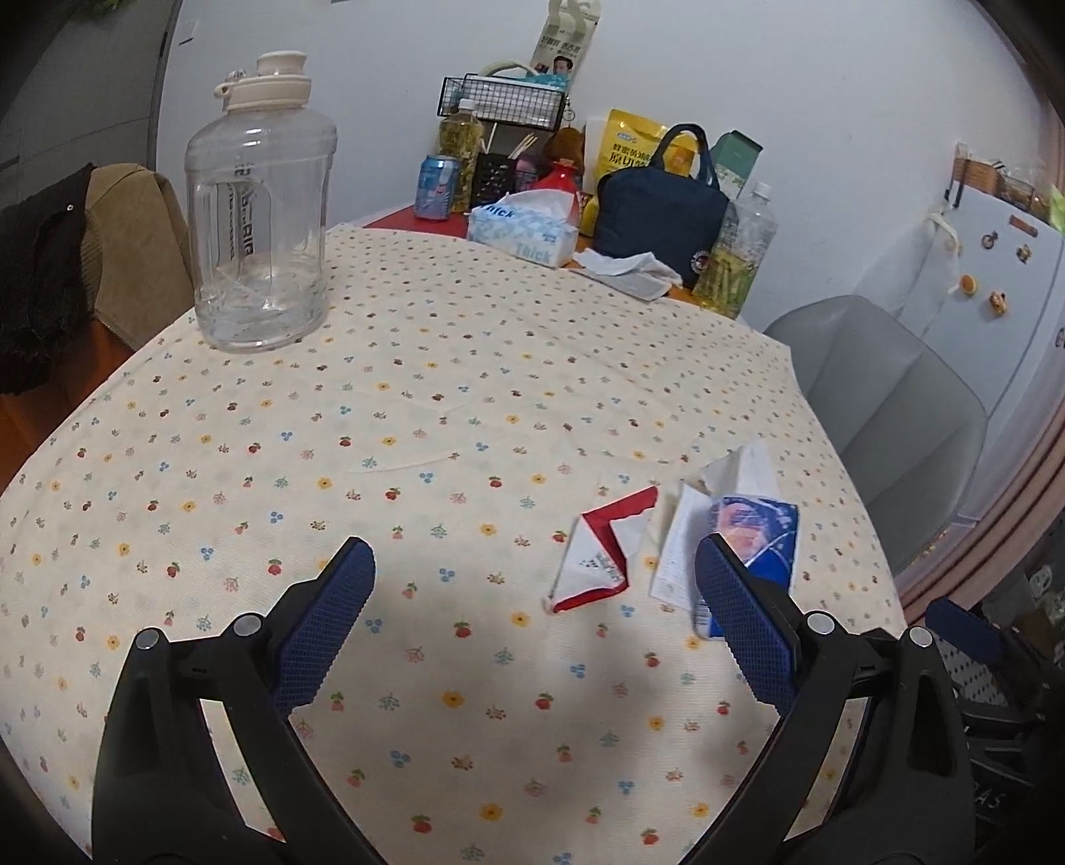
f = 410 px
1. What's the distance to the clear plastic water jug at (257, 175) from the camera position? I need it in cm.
Estimated at 18.2cm.
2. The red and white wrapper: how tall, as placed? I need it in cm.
It stands 1.7cm high.
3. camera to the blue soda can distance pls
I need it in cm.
Depth: 56.0cm.
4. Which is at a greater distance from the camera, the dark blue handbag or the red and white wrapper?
I'd go with the dark blue handbag.
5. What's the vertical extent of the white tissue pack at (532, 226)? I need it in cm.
Its top is 8.6cm up.
